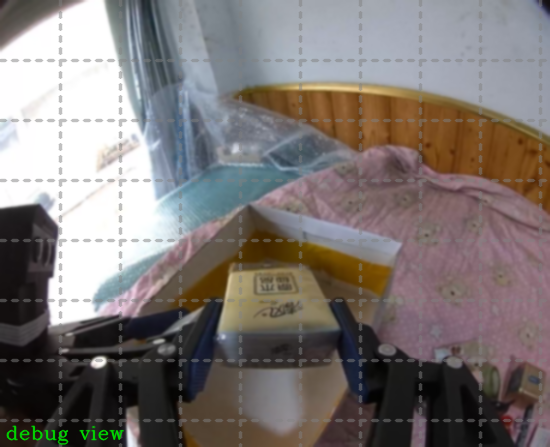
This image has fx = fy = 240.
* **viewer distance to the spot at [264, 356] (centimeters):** 9.2
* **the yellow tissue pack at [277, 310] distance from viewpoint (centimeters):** 10.2
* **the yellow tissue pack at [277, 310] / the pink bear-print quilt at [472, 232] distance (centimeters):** 47.8
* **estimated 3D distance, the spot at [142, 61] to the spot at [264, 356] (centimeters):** 106.5
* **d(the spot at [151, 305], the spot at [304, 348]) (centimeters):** 21.8
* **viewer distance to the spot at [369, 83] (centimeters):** 52.3
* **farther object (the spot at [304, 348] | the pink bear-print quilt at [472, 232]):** pink bear-print quilt at [472, 232]
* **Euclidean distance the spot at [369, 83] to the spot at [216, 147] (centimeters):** 55.6
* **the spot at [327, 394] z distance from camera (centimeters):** 22.9
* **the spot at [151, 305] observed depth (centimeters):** 23.9
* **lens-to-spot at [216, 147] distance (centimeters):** 82.7
